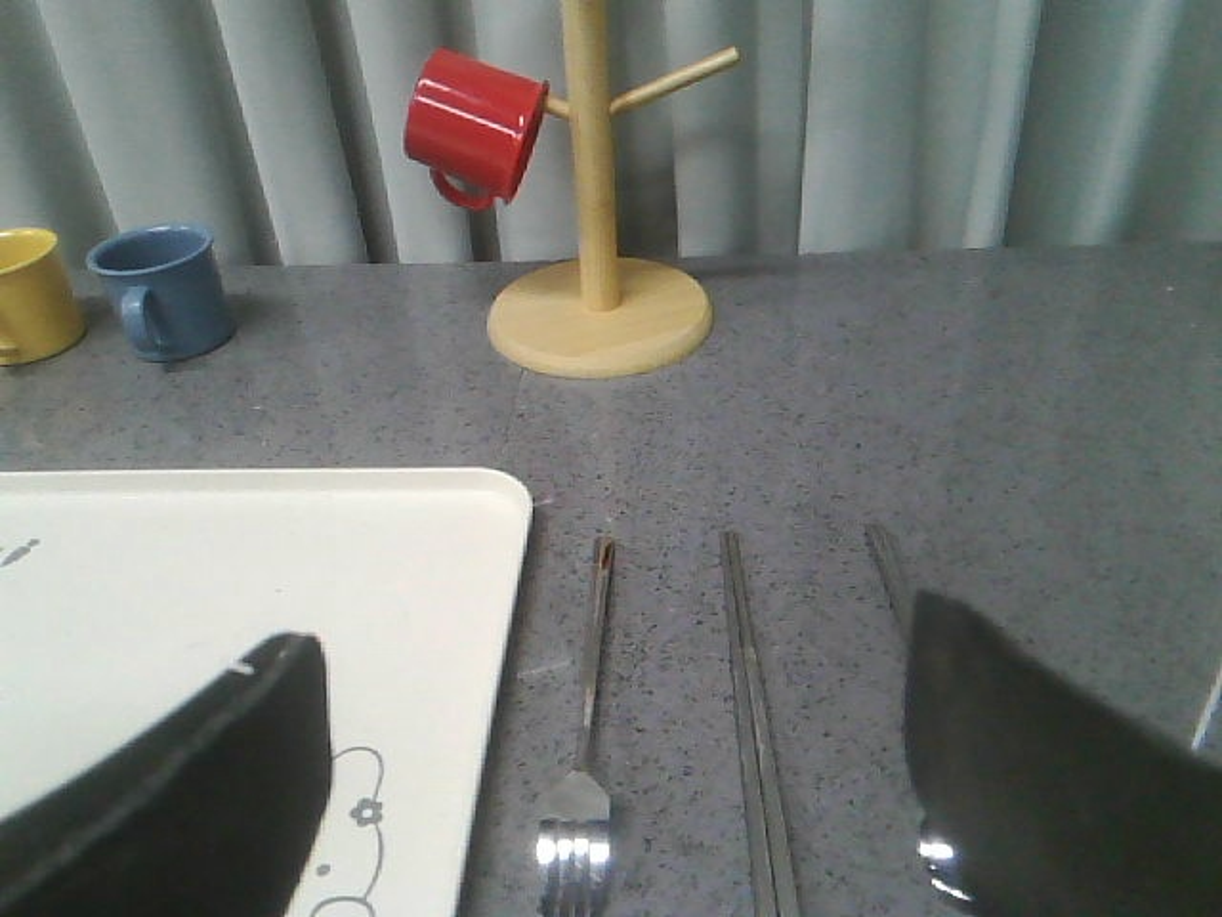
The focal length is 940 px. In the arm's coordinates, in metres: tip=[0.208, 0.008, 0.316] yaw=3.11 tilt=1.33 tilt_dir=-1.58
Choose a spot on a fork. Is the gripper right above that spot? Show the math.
Fork: at (575, 810)
Where the gripper would land: below the picture
Offset right in the picture ≈ -0.034 m
Offset up in the picture ≈ 0.121 m
Picture right, in the arm's axes = (cos(yaw), sin(yaw)) = (cos(3.11), sin(3.11)) = (-1.000, 0.032)
Picture up, in the arm's axes = (-sin(yaw), cos(yaw)) = (-0.032, -1.000)
Move = offset right × picture right + offset up × picture up = -0.034 × (-1.000, 0.032) + 0.121 × (-0.032, -1.000) = (0.030, -0.122) m
Target = tip + move = (0.208, 0.008) + (0.030, -0.122) = (0.238, -0.114) m
Length of the move = √(0.030² + (-0.122)²) = 0.126 m
Lined up (within 0.02 m)? 0.126 ≥ 0.02, so no
